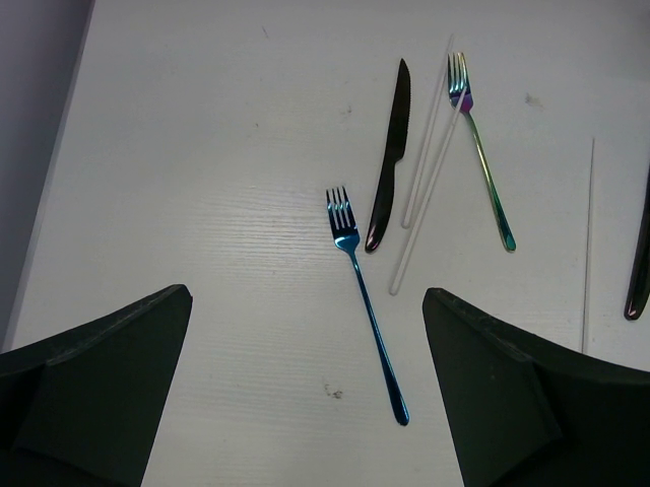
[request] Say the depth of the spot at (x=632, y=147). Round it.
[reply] 0.40 m
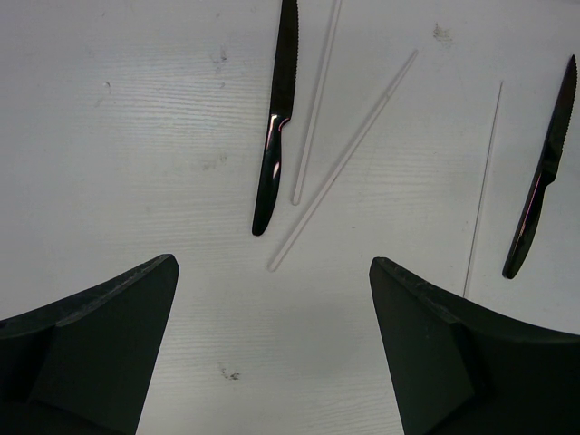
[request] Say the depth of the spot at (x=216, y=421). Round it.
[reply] 0.31 m
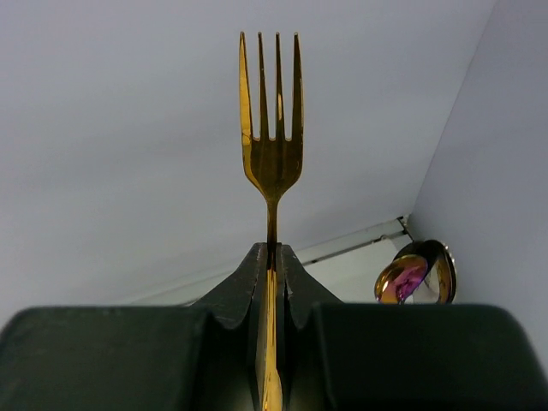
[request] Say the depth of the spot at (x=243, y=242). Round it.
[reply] 0.44 m
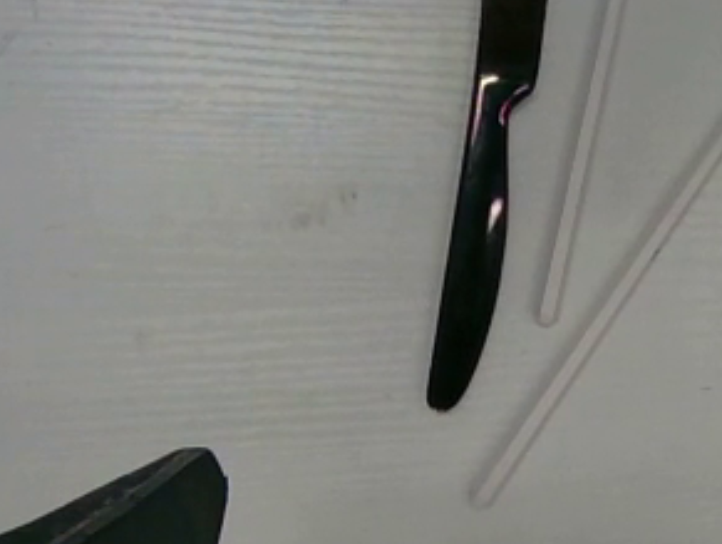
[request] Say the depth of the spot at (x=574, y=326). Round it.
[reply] 0.30 m
